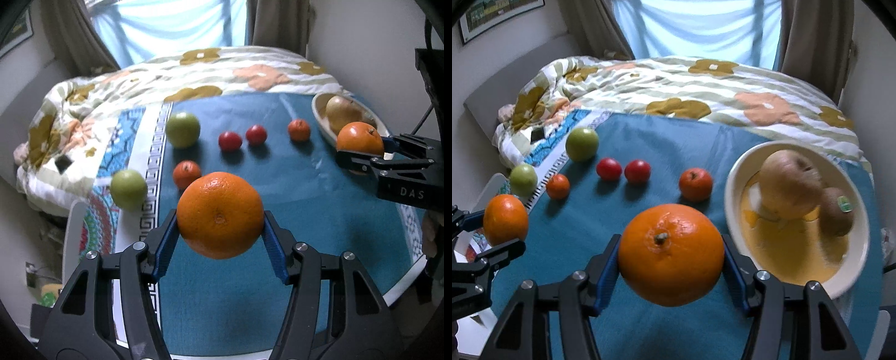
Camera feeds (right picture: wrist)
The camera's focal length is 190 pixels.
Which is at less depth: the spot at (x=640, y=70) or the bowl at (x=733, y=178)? The bowl at (x=733, y=178)
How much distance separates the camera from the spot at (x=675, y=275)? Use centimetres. 7.5 cm
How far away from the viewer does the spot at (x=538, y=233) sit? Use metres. 0.200 m
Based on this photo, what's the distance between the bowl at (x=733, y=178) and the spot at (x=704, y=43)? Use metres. 1.449 m
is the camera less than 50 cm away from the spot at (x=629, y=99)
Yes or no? No
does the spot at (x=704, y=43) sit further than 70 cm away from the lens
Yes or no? Yes
